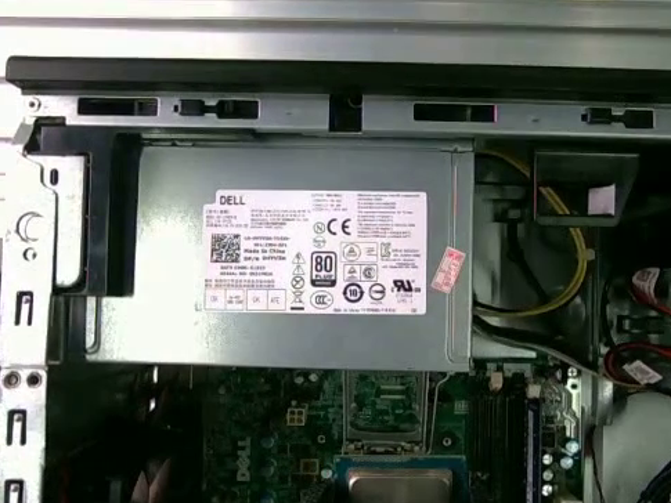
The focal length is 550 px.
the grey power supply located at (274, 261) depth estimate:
191 mm.
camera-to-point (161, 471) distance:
250 mm.
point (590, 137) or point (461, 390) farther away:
Point (461, 390).
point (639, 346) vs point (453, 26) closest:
Point (639, 346).
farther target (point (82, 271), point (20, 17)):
Point (20, 17).
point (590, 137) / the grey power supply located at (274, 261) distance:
114 mm.
